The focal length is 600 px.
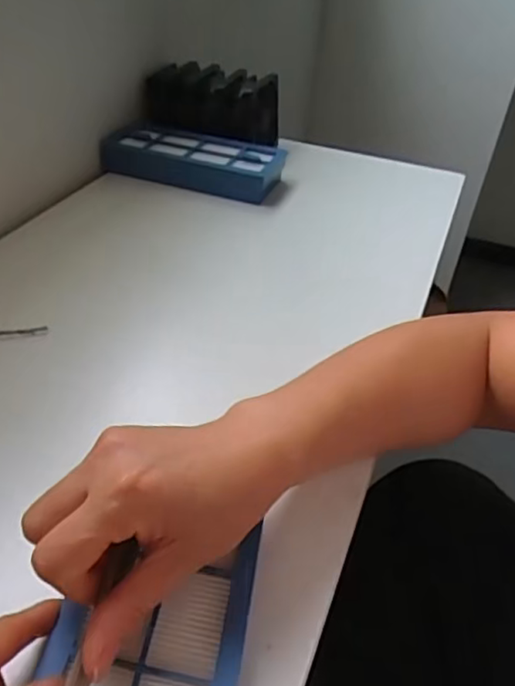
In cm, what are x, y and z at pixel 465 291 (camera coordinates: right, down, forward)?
(69.5, -17.7, 206.7)

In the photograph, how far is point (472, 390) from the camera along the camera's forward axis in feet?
1.27

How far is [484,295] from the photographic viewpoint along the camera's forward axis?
209.2cm

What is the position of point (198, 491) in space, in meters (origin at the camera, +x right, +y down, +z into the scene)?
(-0.026, 0.065, 0.260)

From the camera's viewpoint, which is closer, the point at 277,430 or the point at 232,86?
the point at 277,430

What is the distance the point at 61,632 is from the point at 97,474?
84 millimetres

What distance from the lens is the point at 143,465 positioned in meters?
0.26

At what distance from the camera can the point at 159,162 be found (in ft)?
2.23

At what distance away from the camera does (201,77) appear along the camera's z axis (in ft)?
2.42

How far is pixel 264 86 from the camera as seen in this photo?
726 millimetres

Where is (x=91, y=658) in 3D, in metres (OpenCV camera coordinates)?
(-0.068, 0.128, 0.242)

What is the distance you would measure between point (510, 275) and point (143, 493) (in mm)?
2066

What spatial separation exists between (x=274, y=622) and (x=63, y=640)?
0.344ft

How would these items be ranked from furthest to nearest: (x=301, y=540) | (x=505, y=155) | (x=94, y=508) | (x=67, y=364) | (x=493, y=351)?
(x=505, y=155), (x=67, y=364), (x=493, y=351), (x=301, y=540), (x=94, y=508)

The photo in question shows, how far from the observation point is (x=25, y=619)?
0.867 feet

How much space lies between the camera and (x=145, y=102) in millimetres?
790

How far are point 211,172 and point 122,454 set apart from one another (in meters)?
0.48

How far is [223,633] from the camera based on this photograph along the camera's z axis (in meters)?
0.29

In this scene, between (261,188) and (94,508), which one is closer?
(94,508)

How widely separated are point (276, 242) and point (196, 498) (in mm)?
473

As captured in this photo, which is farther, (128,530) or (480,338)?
(480,338)

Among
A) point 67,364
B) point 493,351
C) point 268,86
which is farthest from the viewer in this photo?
point 268,86

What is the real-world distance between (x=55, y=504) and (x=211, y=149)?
21.09 inches
